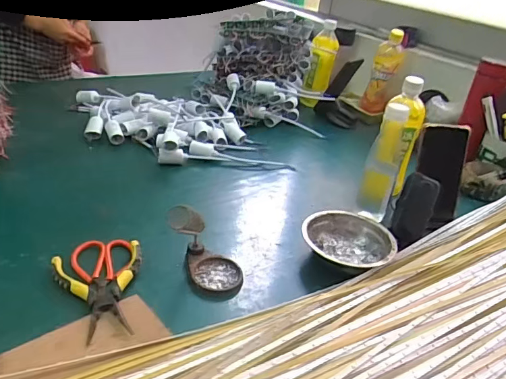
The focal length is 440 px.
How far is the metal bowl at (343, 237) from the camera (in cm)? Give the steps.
Opposite edges: (304, 219), (390, 259)
True span ≈ 13.7 cm
Apparent span = √((390 - 304)² + (259 - 219)²) = 95 px
Distance from the camera = focal length · true span / apparent span = 440 · 13.7 / 95 = 63.5 cm
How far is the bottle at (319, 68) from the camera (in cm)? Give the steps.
Opposite edges: (330, 19), (311, 107)
True span ≈ 22.0 cm
Apparent span = √((330 - 311)² + (107 - 19)²) = 90 px
Distance from the camera = focal length · true span / apparent span = 440 · 22.0 / 90 = 107.6 cm
